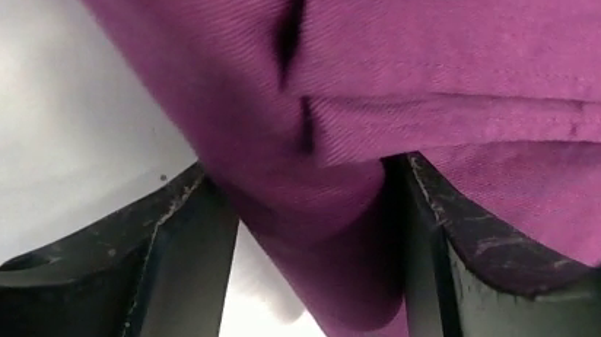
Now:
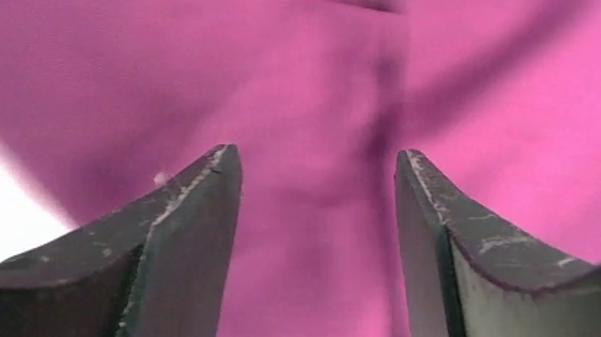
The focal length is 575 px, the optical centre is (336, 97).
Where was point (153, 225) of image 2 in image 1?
on the gripper
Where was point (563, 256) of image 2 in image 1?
on the gripper
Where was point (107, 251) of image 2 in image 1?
on the gripper
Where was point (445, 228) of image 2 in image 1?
on the gripper
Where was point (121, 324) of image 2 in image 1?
on the gripper
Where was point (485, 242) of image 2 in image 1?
on the gripper
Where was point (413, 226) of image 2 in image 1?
on the gripper
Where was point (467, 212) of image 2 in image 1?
on the gripper
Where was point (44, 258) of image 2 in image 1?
on the gripper
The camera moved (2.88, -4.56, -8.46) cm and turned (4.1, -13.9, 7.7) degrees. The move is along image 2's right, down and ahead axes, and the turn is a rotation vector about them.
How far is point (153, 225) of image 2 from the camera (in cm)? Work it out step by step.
Match in image 1: it moves with the camera, so can't triangulate
Estimated depth ≈ 9.2 cm
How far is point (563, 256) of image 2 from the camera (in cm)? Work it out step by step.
Match in image 1: it moves with the camera, so can't triangulate
Estimated depth ≈ 7.9 cm
